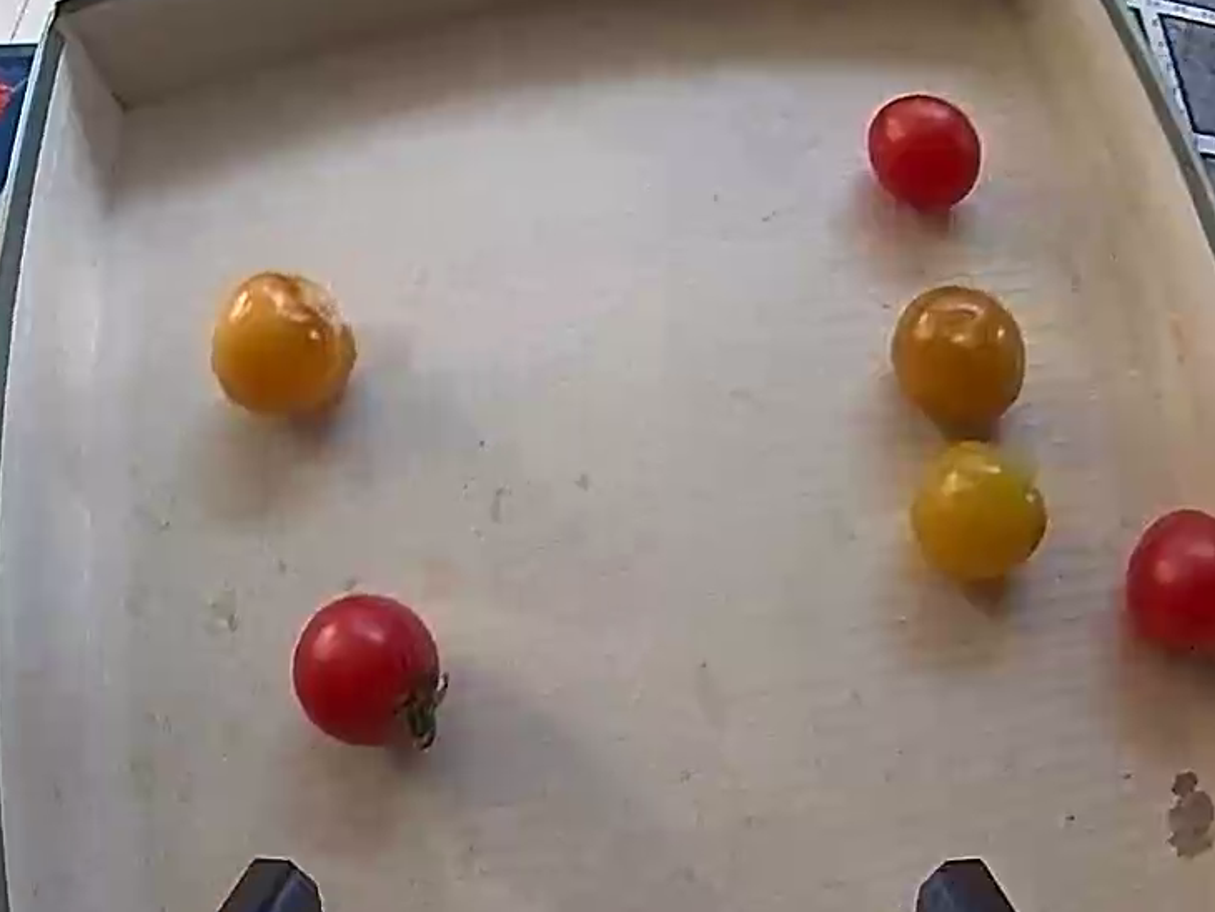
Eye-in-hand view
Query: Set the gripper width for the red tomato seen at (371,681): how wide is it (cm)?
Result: Just about 2.2 centimeters.
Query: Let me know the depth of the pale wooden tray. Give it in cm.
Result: Close to 18.8 centimeters.
